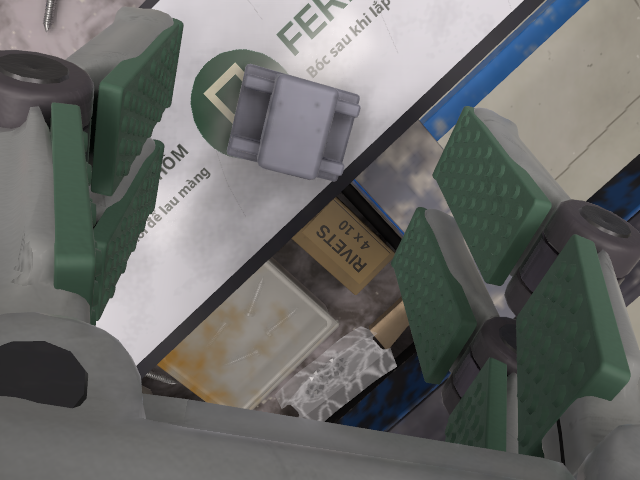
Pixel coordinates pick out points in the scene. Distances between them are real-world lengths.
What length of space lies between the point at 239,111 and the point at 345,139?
0.034m

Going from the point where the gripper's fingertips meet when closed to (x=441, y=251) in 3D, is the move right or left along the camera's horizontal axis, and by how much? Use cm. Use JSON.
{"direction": "right", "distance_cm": 3.4}

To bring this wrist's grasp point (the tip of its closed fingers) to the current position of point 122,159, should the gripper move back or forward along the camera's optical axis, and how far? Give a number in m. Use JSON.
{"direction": "back", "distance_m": 0.034}

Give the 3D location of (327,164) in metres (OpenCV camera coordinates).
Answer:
(0.002, -0.023, 0.165)

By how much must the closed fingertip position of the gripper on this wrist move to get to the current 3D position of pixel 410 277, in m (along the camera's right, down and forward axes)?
(0.028, 0.023, 0.014)

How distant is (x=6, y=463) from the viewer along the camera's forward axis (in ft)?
0.102

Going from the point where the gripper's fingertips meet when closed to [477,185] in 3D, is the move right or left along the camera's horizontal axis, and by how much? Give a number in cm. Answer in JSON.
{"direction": "right", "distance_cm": 3.8}

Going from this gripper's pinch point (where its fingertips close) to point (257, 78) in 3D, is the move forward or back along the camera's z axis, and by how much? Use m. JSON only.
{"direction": "forward", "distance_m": 0.027}

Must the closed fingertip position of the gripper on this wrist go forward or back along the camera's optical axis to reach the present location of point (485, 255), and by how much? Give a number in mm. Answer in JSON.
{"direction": "back", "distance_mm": 19}

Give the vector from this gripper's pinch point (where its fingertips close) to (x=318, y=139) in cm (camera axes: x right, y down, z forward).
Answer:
(0.4, -1.6, 2.6)

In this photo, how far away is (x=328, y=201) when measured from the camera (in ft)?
0.619

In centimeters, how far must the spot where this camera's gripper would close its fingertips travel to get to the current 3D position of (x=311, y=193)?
5.8

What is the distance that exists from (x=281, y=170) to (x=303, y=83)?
0.081 feet

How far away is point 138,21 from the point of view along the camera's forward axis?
0.108m

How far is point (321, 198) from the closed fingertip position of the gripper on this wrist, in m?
0.060

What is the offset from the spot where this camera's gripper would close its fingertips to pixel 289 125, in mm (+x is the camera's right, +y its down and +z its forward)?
(-4, -19, 24)

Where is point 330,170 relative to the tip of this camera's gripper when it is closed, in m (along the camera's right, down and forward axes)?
(0.007, -0.008, 0.037)

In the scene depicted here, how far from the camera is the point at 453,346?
11.7cm

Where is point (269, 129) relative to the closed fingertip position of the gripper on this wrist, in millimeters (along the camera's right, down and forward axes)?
(-10, -18, 24)

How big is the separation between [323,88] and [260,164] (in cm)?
2.7
